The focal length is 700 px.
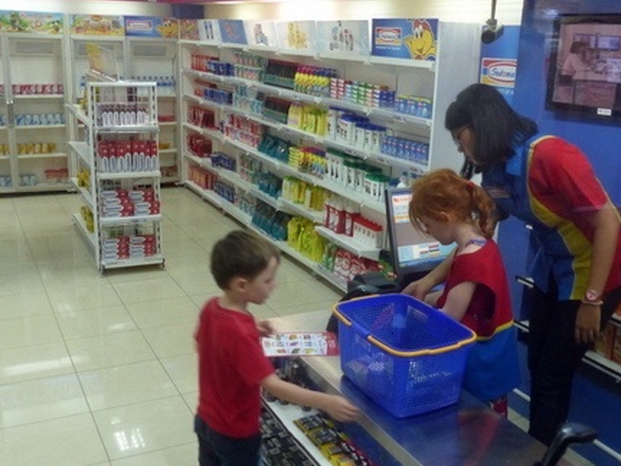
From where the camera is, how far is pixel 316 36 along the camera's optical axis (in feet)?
20.3

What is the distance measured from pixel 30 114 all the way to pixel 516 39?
807 cm

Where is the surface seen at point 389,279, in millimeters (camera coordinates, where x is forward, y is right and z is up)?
(3307, 374, -218)

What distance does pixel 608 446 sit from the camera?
149 inches

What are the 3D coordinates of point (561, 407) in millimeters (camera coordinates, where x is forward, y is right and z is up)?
(3225, 1161, -808)

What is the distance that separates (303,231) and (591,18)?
3.95 meters

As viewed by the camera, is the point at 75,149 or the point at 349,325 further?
the point at 75,149

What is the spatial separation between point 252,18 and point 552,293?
6.92 m

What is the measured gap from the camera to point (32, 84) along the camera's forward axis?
10150mm

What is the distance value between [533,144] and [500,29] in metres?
1.66

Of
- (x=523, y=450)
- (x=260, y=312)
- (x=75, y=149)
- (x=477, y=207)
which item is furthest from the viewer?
(x=75, y=149)

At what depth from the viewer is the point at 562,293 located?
311cm

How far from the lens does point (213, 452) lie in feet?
9.63

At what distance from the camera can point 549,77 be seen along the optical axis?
3.97 metres

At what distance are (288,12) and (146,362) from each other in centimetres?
464

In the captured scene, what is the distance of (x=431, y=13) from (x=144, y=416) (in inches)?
144

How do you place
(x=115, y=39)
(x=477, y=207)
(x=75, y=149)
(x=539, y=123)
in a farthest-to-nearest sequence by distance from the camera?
(x=115, y=39) > (x=75, y=149) > (x=539, y=123) > (x=477, y=207)

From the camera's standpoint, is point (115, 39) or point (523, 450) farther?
point (115, 39)

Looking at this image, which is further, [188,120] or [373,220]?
[188,120]

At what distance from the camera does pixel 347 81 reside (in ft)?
19.7

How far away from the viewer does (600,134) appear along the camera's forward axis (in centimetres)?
367

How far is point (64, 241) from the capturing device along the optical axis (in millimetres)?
8052

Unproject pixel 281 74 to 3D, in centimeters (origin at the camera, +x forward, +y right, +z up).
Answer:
(723, -29, 162)
